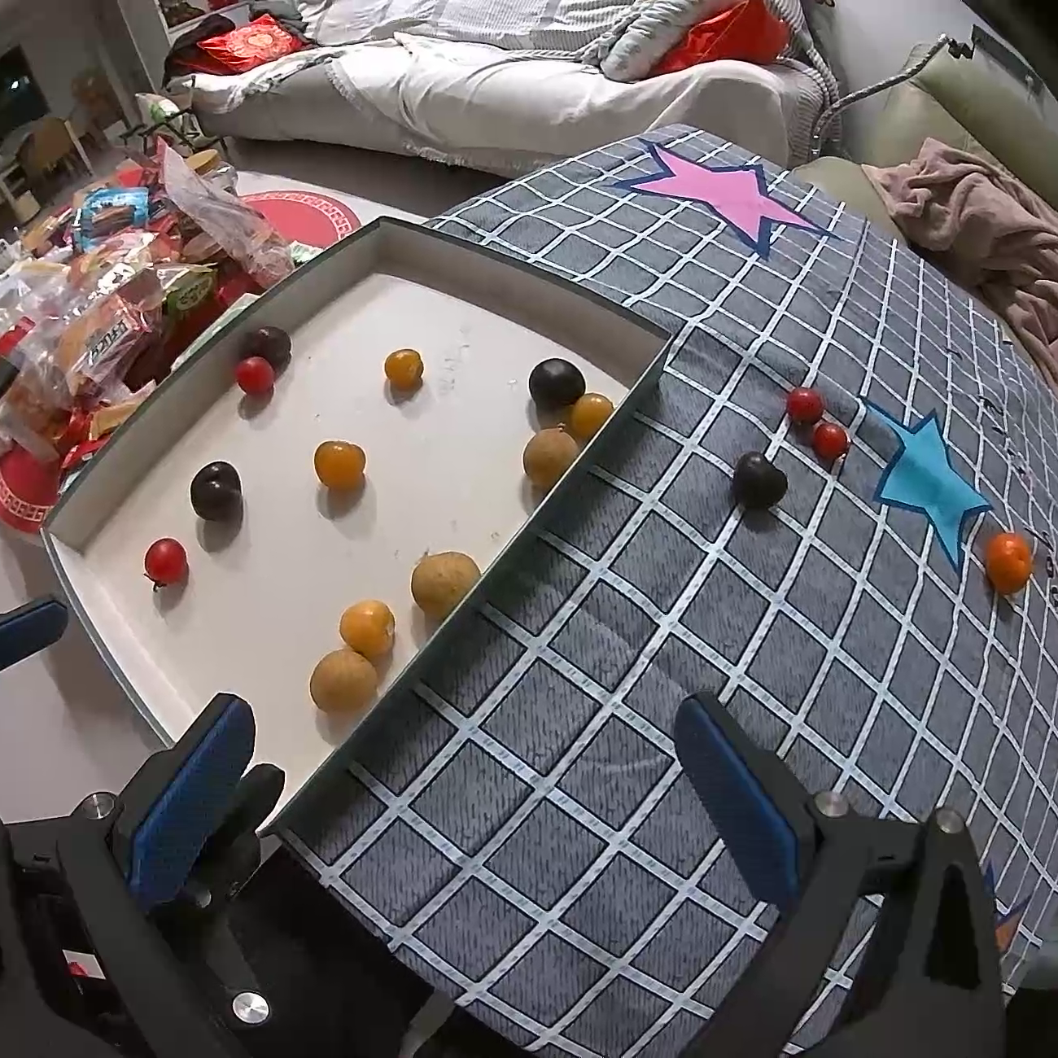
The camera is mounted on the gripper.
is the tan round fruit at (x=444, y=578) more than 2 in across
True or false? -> false
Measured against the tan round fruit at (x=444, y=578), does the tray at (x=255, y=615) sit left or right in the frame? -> left
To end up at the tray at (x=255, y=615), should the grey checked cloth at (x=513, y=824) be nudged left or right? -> left
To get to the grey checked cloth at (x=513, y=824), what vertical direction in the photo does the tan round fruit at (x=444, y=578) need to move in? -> down
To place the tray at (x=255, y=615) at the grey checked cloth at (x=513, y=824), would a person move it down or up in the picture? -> down
